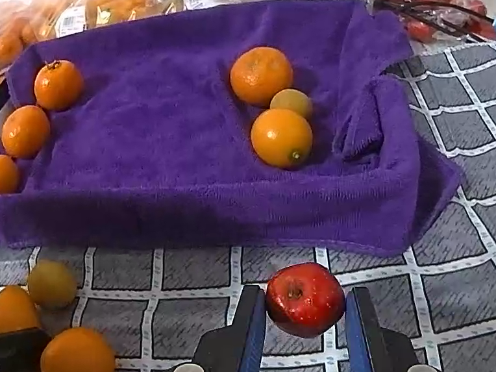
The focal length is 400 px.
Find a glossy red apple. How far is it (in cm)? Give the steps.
Position in the image: (303, 295)
Edges: (278, 271), (329, 327)
Size in the image = √((329 − 278)² + (327 − 271)²) = 76 px
Physical size ≈ 2.3 cm
Depth = focal length × physical size / size in the image = 400 × 2.3 / 76 = 12.1 cm
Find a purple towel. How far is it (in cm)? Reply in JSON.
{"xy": [152, 161], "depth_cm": 23.8}
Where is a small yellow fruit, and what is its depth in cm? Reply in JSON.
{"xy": [50, 281], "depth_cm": 17.0}
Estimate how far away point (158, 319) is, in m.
0.173
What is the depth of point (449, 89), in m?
0.268
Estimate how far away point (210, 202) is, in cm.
17.9
